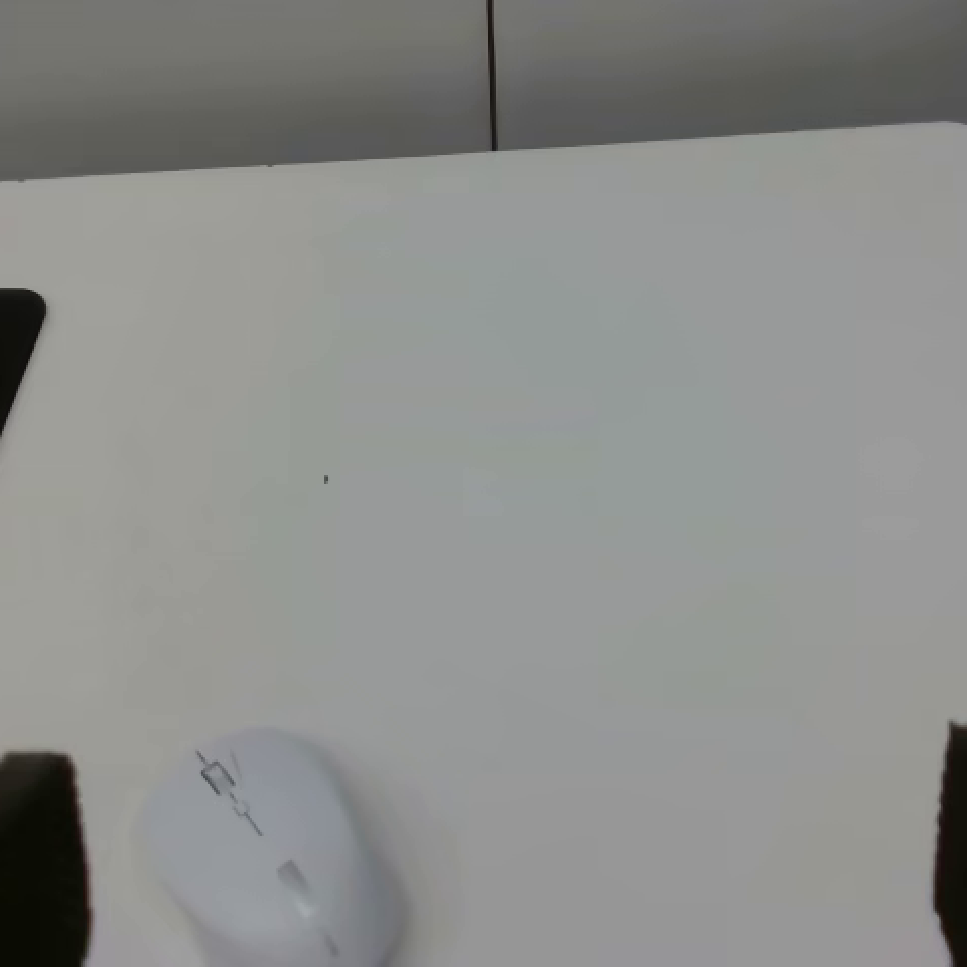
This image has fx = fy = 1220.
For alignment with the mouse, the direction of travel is left.
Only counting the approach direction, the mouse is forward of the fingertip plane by twenty-one centimetres.
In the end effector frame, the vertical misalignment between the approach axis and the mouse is seventeen centimetres down.
